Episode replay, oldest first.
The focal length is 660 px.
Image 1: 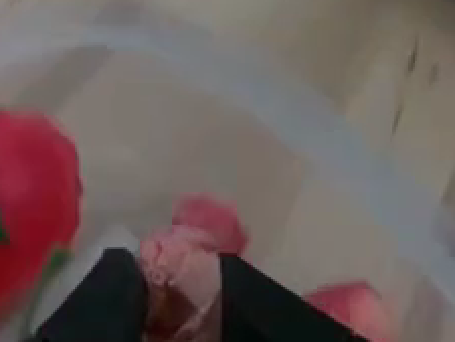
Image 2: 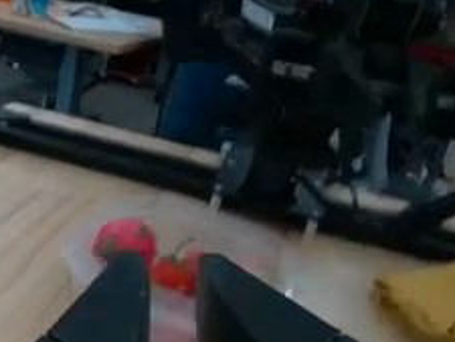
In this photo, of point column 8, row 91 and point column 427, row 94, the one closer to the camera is point column 427, row 94.
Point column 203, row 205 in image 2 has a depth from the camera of 75.0 cm.
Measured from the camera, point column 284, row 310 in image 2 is 8.4 cm away.
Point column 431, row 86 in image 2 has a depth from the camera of 57.2 cm.
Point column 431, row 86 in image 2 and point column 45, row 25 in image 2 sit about 169.8 cm from each other.
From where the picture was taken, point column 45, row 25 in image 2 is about 204.3 cm away.
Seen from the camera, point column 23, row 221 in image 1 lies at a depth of 14.1 cm.
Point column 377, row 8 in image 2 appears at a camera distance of 57.4 cm.
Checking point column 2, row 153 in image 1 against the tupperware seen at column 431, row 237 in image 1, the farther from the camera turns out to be the tupperware seen at column 431, row 237 in image 1.
